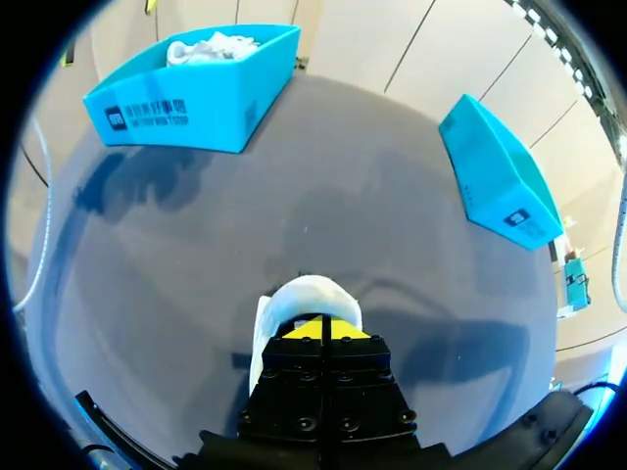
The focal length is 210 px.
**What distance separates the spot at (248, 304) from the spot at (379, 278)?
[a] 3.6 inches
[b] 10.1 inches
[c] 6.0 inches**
[c] 6.0 inches

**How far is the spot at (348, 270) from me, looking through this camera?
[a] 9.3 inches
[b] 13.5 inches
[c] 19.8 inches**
[a] 9.3 inches

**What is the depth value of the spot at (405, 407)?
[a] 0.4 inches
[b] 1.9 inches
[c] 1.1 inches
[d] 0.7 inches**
[b] 1.9 inches

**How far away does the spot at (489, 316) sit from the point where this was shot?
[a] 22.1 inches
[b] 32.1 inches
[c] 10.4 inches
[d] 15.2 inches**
[c] 10.4 inches

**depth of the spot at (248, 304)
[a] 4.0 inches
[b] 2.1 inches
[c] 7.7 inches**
[c] 7.7 inches

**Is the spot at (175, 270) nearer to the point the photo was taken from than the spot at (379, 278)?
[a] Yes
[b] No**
[a] Yes

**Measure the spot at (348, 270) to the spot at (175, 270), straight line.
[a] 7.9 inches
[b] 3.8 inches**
[a] 7.9 inches

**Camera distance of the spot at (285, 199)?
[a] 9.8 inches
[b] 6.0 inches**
[a] 9.8 inches

